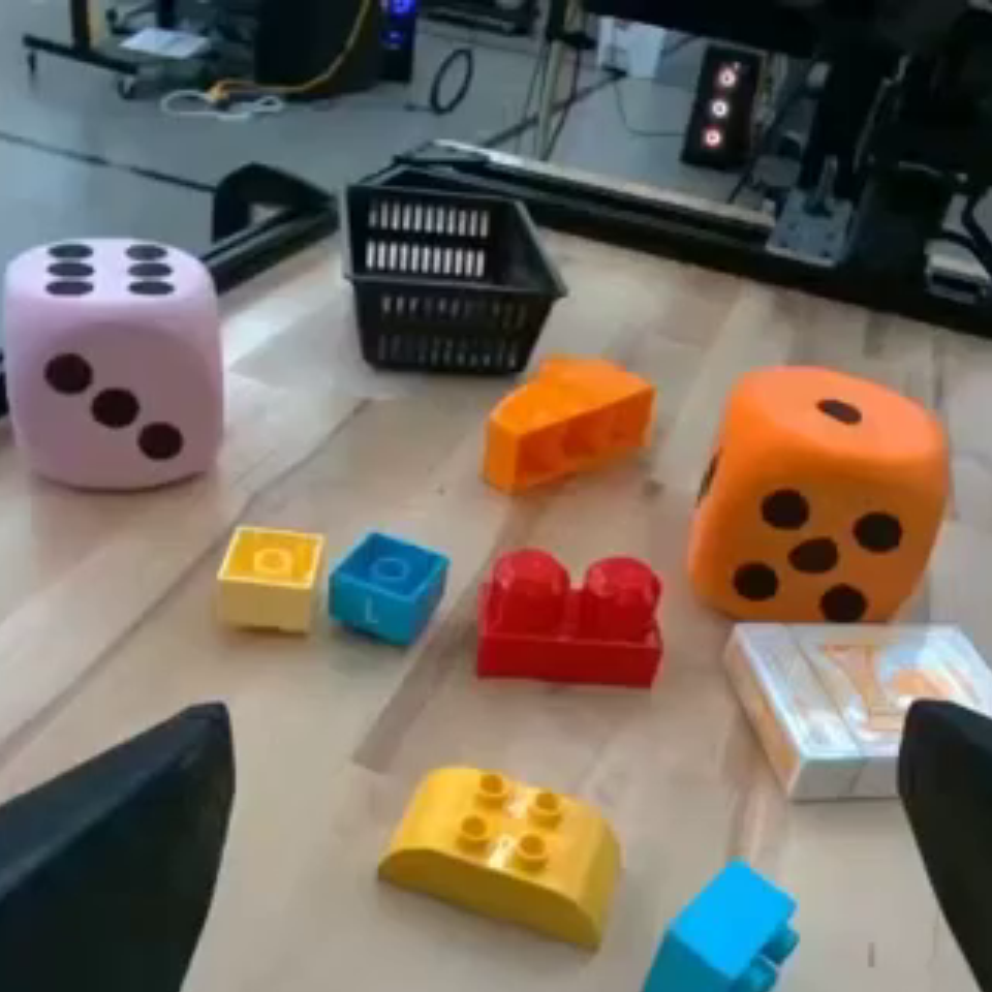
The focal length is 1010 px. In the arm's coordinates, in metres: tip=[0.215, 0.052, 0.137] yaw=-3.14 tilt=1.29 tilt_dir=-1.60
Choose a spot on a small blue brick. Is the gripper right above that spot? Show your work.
Small blue brick: at (730, 940)
Where the gripper would land: below the image
Gap right in the image: about 0.062 m
Gap up in the image: about 0.064 m
Image right, in the arm's axes = (cos(yaw), sin(yaw)) = (cos(-3.14), sin(-3.14)) = (-1.000, -0.002)
Image up, in the arm's axes = (-sin(yaw), cos(yaw)) = (0.002, -1.000)
Move = gap right * image right + gap up * image up = 0.062 * (-1.000, -0.002) + 0.064 * (0.002, -1.000) = (-0.062, -0.064) m
Goal = tip + move = (0.215, 0.052) + (-0.062, -0.064) = (0.153, -0.012) m
Length of the move = sqrt((-0.062)^2 + (-0.064)^2) = 0.089 m
Lined up (within 0.02 m)? 0.089 >= 0.02, so no
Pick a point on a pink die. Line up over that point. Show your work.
Pink die: at (110, 299)
Where the gripper would land: below the image
Gap right in the image: about -0.145 m
Gap up in the image: about 0.281 m
Image right, in the arm's axes = (cos(yaw), sin(yaw)) = (cos(-3.14), sin(-3.14)) = (-1.000, -0.002)
Image up, in the arm's axes = (-sin(yaw), cos(yaw)) = (0.002, -1.000)
Move = gap right * image right + gap up * image up = -0.145 * (-1.000, -0.002) + 0.281 * (0.002, -1.000) = (0.146, -0.281) m
Goal = tip + move = (0.215, 0.052) + (0.146, -0.281) = (0.361, -0.229) m
Length of the move = sqrt(0.146^2 + (-0.281)^2) = 0.317 m
Lined up to begin with (within 0.02 m)? 0.317 >= 0.02, so no
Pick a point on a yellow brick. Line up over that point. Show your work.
Yellow brick: at (268, 578)
Where the gripper would land: below the image
Gap right in the image: about -0.072 m
Gap up in the image: about 0.198 m
Image right, in the arm's axes = (cos(yaw), sin(yaw)) = (cos(-3.14), sin(-3.14)) = (-1.000, -0.002)
Image up, in the arm's axes = (-sin(yaw), cos(yaw)) = (0.002, -1.000)
Move = gap right * image right + gap up * image up = -0.072 * (-1.000, -0.002) + 0.198 * (0.002, -1.000) = (0.072, -0.198) m
Goal = tip + move = (0.215, 0.052) + (0.072, -0.198) = (0.287, -0.146) m
Length of the move = sqrt(0.072^2 + (-0.198)^2) = 0.211 m
Lined up to begin with (within 0.02 m)? 0.211 >= 0.02, so no
